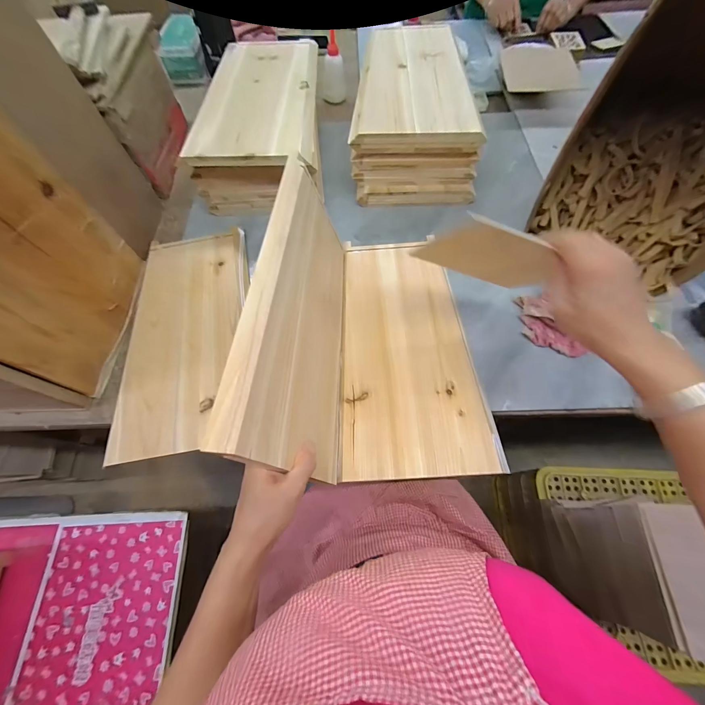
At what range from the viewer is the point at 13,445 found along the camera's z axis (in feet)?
2.480

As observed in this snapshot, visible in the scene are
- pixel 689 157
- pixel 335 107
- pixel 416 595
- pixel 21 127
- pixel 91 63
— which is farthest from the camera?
pixel 335 107

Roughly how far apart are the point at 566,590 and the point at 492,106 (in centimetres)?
119.4

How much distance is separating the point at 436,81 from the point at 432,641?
2.806 ft

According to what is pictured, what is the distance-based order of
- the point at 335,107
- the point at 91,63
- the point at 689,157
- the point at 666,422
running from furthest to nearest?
the point at 335,107
the point at 91,63
the point at 689,157
the point at 666,422

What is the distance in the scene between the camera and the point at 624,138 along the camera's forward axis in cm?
49.8

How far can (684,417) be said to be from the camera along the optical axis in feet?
0.857

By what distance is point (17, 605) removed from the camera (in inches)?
24.07

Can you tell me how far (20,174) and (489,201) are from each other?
795mm

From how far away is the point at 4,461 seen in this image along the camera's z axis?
74.9cm

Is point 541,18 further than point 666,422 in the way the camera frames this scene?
Yes

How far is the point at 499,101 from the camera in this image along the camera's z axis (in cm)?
84.2

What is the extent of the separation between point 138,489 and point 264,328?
1059 mm

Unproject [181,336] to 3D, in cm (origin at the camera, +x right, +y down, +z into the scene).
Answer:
(-30.2, -2.7, 54.7)

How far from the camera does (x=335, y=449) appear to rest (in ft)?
1.459

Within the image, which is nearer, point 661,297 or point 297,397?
point 297,397

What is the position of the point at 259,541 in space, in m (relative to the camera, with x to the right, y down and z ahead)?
(-0.087, 0.179, 0.293)

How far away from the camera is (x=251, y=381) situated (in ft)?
0.925

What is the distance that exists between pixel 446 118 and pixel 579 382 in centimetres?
51.9

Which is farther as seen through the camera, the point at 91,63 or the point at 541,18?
the point at 541,18

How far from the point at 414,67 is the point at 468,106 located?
179mm

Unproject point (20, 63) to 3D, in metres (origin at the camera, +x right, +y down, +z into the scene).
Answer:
(-0.442, -0.384, 0.412)

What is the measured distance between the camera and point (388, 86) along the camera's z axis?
2.054ft
